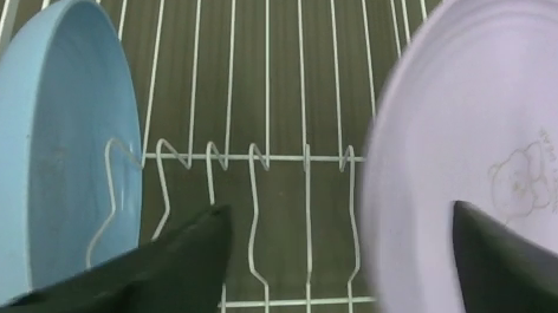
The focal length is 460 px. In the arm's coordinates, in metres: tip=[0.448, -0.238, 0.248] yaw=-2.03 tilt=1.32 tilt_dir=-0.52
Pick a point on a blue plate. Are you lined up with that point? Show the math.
Blue plate: at (20, 177)
Spot straight below the gripper: (275, 301)
Gap right in the picture ≈ -0.109 m
Gap up in the picture ≈ 0.015 m
Picture right, in the arm's axes = (cos(yaw), sin(yaw)) = (cos(-2.03), sin(-2.03)) = (-0.443, -0.896)
Picture up, in the arm's axes = (-sin(yaw), cos(yaw)) = (0.896, -0.443)
Move = gap right × picture right + gap up × picture up = -0.109 × (-0.443, -0.896) + 0.015 × (0.896, -0.443) = (0.062, 0.091) m
New position = tip + move = (0.448, -0.238) + (0.062, 0.091) = (0.510, -0.147) m
Distance to move = √(0.062² + 0.091²) = 0.110 m
Lined up (within 0.02 m)? 0.110 ≥ 0.02, so no
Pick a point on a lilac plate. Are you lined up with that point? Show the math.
Lilac plate: at (544, 70)
Spot straight below the gripper: (275, 301)
Gap right in the picture ≈ 0.103 m
Gap up in the picture ≈ 0.082 m
Picture right, in the arm's axes = (cos(yaw), sin(yaw)) = (cos(-2.03), sin(-2.03)) = (-0.443, -0.896)
Picture up, in the arm's axes = (-sin(yaw), cos(yaw)) = (0.896, -0.443)
Move = gap right × picture right + gap up × picture up = 0.103 × (-0.443, -0.896) + 0.082 × (0.896, -0.443) = (0.028, -0.129) m
New position = tip + move = (0.448, -0.238) + (0.028, -0.129) = (0.476, -0.367) m
Distance to move = √(0.028² + (-0.129)²) = 0.132 m
Lined up (within 0.02 m)? 0.132 ≥ 0.02, so no
